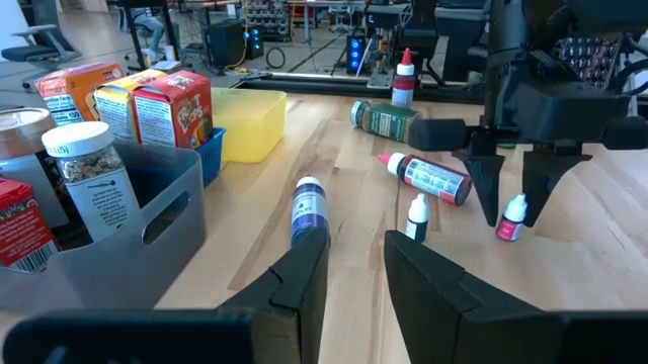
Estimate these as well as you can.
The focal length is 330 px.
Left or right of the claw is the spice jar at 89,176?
left
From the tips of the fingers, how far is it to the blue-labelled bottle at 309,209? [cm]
19.4 cm
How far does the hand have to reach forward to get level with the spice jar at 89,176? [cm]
15.0 cm
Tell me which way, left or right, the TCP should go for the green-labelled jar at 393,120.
right
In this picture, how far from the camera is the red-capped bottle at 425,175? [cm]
36.7 cm
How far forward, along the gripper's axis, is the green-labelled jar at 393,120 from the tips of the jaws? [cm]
40.7 cm
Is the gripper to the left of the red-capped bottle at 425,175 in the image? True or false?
true
